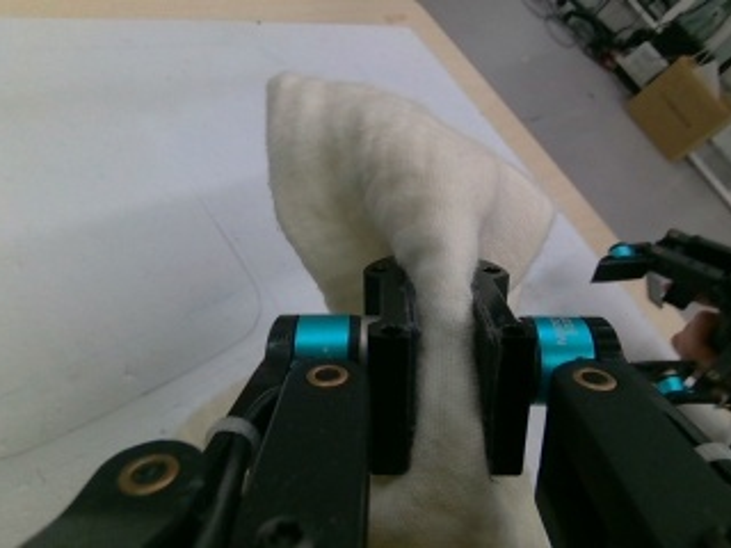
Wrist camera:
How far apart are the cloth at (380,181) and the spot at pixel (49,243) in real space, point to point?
Approximately 196mm.
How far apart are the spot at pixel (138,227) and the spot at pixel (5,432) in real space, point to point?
Approximately 108mm.
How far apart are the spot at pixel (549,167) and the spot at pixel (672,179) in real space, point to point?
Approximately 2606mm.
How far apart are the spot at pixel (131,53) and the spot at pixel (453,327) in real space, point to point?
Approximately 312mm.
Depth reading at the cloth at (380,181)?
Approximately 100mm.
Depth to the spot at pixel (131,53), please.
Approximately 313mm.
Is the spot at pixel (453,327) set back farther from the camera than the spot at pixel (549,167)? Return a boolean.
False
